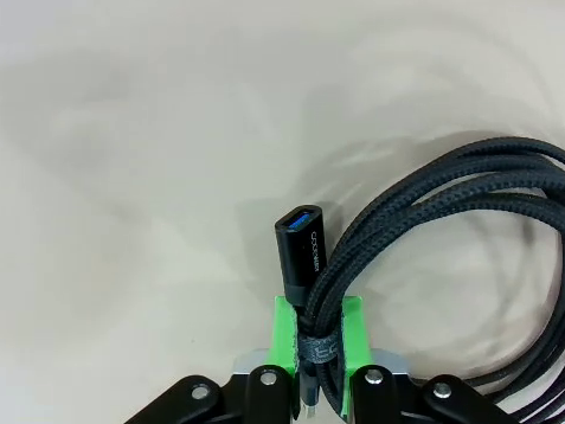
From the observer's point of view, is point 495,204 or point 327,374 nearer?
point 495,204

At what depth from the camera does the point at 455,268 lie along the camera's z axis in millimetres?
151

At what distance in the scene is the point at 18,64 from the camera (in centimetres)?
14.2

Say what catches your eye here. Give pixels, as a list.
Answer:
- cable (488, 251)

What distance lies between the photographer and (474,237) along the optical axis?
0.482 feet

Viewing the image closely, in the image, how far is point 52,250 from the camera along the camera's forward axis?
0.168m

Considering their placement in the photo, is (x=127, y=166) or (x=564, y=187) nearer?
(x=564, y=187)

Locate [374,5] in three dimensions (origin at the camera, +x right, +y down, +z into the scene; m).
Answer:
(0.029, -0.067, 0.125)

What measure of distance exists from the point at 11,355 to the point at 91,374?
0.182 feet

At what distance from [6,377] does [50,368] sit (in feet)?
0.144

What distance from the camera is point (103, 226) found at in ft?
0.529

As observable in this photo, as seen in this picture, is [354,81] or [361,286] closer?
[354,81]

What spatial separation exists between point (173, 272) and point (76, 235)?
1.77 inches

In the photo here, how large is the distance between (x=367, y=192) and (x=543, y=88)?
74 millimetres

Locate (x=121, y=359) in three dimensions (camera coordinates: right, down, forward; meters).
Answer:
(-0.076, 0.069, 0.184)

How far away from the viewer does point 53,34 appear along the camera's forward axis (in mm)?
137

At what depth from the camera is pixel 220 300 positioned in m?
0.166

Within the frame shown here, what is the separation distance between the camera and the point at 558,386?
0.159m
